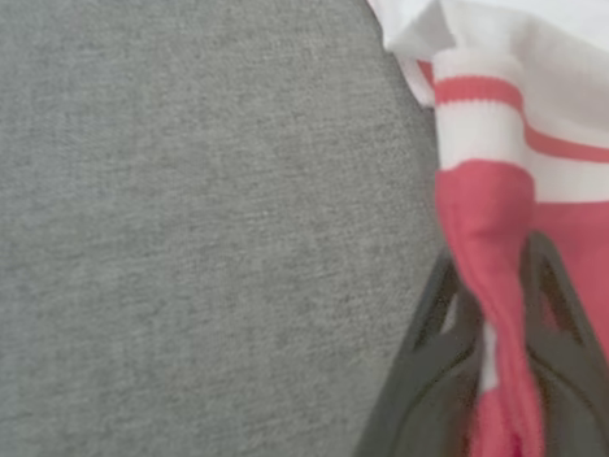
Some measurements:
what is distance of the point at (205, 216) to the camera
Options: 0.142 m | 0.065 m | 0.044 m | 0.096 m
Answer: 0.142 m
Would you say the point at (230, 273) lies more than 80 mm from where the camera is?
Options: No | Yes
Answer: Yes
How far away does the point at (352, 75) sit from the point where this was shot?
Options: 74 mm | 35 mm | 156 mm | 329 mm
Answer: 156 mm
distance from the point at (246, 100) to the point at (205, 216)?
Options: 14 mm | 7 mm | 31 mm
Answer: 31 mm
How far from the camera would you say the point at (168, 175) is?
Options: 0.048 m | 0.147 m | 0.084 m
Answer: 0.147 m
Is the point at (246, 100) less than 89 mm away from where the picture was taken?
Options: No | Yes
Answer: No
